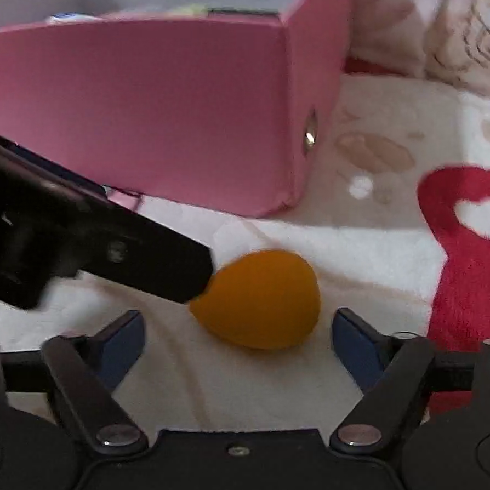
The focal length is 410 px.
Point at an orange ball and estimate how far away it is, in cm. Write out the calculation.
Location: (262, 301)
Edge pixels: (229, 341), (302, 258)
Apparent size = √((302 − 229)² + (341 − 258)²) = 111 px
Actual size ≈ 4.3 cm
Distance = focal length × actual size ÷ apparent size = 410 × 4.3 ÷ 111 = 15.9 cm
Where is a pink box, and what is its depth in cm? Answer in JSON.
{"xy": [210, 108], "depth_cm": 16.1}
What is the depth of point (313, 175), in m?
0.22
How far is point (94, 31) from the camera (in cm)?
14.6
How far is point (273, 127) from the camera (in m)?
0.16
